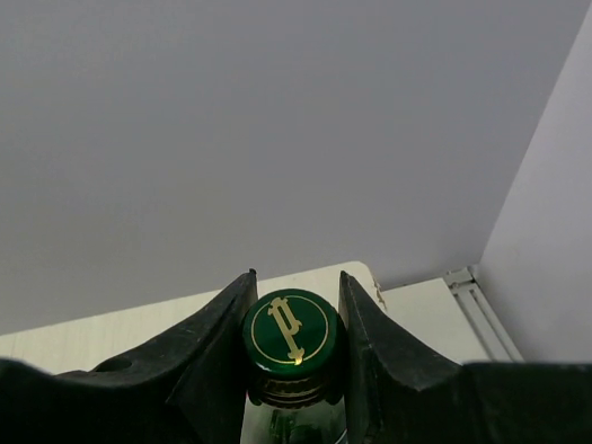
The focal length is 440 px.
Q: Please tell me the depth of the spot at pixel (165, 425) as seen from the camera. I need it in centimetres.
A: around 5.3 cm
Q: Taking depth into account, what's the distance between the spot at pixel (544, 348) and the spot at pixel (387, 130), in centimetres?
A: around 42.2 cm
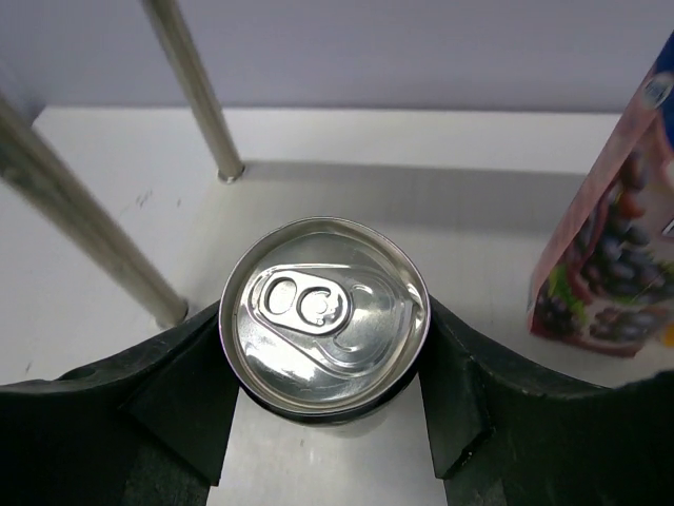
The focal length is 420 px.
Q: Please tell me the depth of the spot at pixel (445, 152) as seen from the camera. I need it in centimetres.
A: around 49.3 cm
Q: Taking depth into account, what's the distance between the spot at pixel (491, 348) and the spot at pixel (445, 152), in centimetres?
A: around 43.2 cm
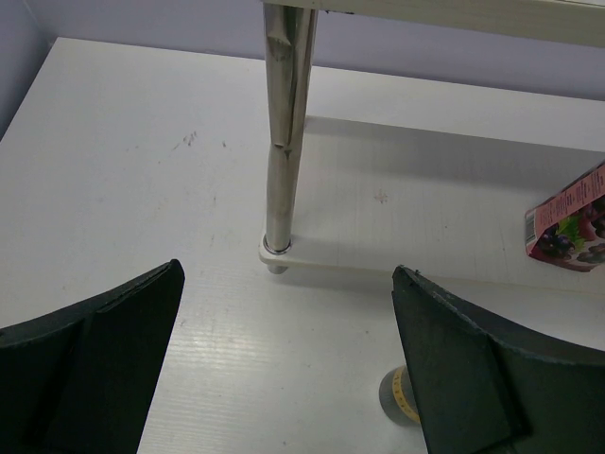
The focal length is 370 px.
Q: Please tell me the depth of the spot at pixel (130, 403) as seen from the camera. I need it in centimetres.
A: around 10.7 cm
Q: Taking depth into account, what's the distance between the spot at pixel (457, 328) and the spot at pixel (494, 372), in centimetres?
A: around 1.8 cm
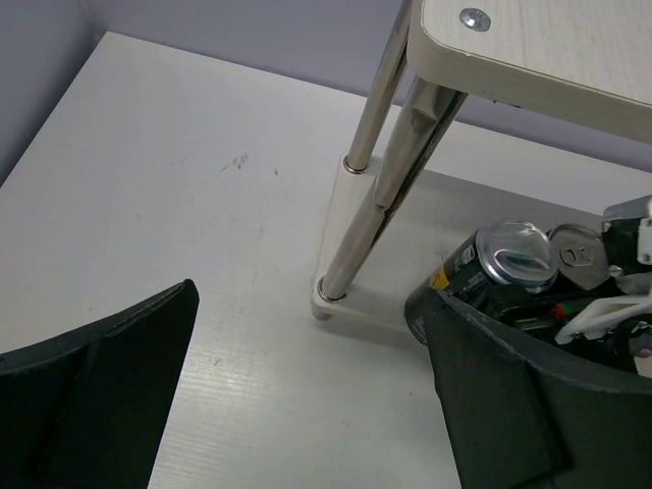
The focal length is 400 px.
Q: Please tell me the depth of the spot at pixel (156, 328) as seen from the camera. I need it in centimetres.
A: around 11.7 cm
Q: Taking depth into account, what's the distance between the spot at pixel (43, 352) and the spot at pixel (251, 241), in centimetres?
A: around 39.0 cm
